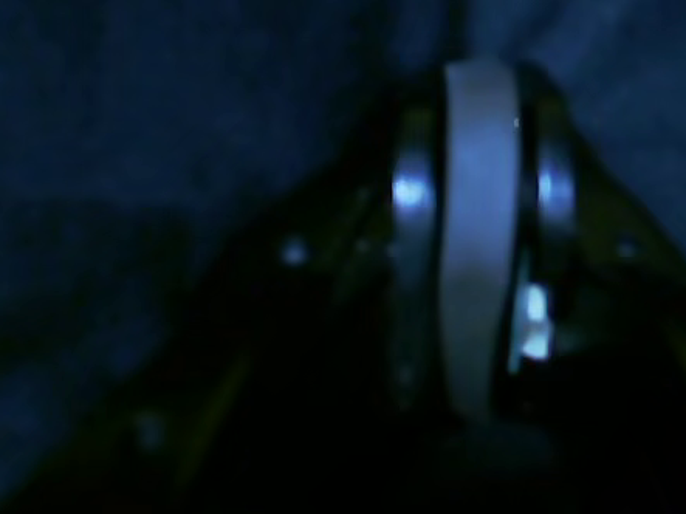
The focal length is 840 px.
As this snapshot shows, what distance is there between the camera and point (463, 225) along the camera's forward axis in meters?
0.095

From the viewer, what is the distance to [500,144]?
9.4 cm

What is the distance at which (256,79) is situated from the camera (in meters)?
0.118

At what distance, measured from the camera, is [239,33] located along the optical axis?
0.117 metres
